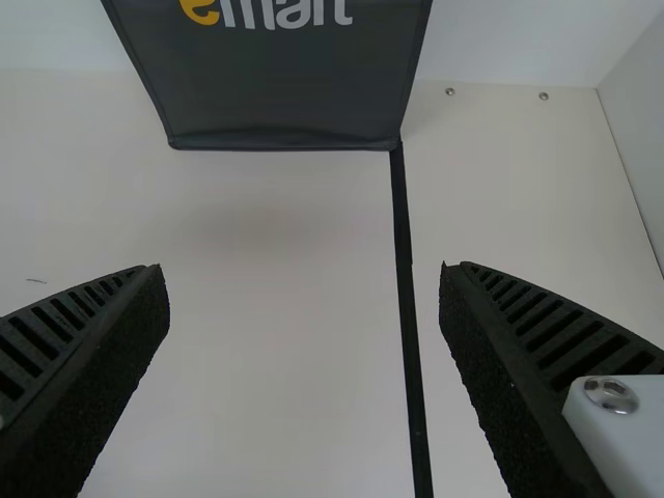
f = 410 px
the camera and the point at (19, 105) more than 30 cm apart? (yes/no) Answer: Yes.
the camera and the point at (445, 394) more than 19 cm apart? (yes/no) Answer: Yes.
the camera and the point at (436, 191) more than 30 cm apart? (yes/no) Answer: Yes.
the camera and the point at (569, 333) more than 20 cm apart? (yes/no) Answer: No.
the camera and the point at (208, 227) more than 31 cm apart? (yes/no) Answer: Yes.
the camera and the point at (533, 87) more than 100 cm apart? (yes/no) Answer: No.
